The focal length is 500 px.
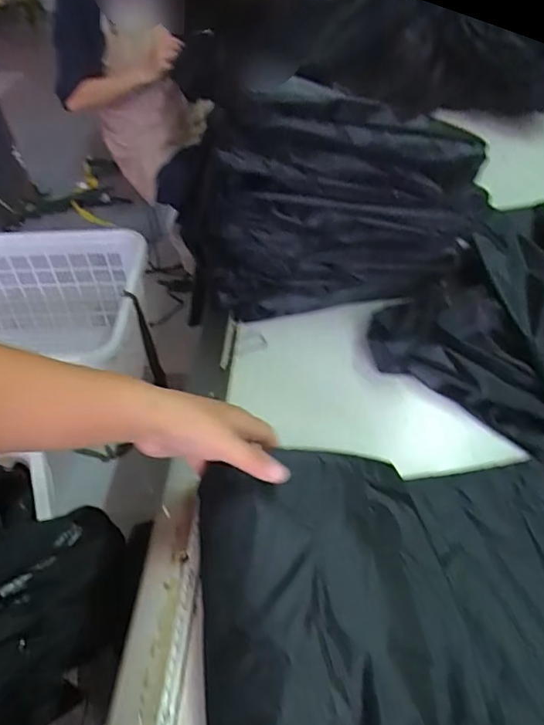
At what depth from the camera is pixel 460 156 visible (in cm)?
53.6

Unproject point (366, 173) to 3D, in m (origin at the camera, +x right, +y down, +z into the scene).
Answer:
(0.104, -0.207, 0.541)

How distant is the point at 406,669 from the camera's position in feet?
1.051

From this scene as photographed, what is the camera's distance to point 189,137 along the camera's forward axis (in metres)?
2.050

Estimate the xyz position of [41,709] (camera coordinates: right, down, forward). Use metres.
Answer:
(-0.328, 0.495, 0.707)

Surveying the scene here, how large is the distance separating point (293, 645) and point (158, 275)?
6.780 ft

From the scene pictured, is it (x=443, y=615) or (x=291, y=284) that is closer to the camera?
(x=443, y=615)

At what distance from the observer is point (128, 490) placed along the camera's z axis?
145.4 centimetres

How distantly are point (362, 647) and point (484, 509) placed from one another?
0.630 ft

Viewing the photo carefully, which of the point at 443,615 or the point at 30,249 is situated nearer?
the point at 443,615

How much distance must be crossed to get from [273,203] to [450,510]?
1.210 ft

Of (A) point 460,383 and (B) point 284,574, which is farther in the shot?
(A) point 460,383

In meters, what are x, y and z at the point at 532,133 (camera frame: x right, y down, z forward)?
(0.632, -0.556, 1.202)

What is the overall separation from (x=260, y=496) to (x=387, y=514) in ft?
0.349

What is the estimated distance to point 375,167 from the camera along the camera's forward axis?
0.538 m

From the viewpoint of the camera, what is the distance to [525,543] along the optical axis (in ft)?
1.399

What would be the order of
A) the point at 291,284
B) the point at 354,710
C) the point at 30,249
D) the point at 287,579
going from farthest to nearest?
the point at 30,249, the point at 291,284, the point at 287,579, the point at 354,710

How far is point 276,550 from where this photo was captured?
0.370m

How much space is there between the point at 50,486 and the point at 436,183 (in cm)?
89.8

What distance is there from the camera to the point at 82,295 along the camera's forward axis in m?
1.742

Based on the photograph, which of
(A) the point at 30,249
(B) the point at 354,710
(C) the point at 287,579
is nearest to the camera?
(B) the point at 354,710

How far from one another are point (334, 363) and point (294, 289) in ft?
0.370

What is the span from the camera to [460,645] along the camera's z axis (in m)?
0.345
